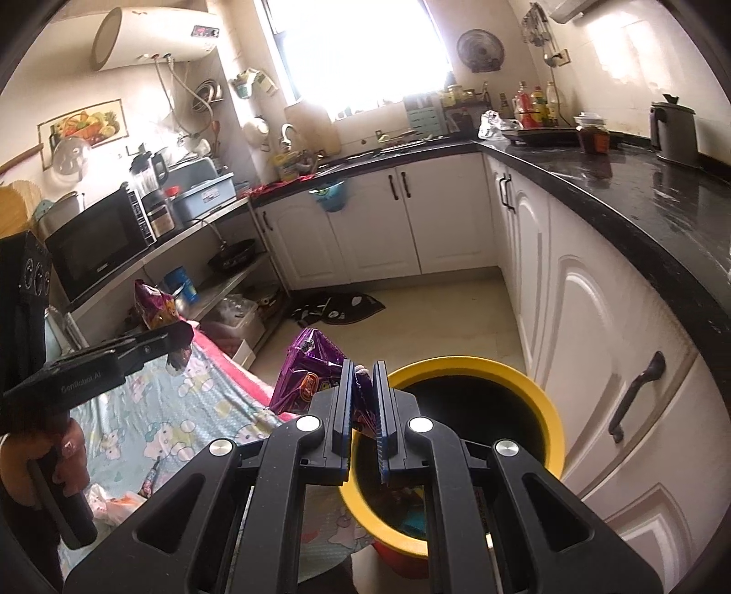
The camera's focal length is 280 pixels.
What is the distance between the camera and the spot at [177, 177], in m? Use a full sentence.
In this image, the depth of the spot at [177, 177] is roughly 1.221 m.

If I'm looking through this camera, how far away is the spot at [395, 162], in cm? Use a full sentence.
The camera sees the spot at [395, 162] at a depth of 119.1 cm.

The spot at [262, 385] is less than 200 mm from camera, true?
No

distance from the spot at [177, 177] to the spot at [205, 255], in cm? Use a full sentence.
Taking depth into account, the spot at [177, 177] and the spot at [205, 255] are 54.4 cm apart.

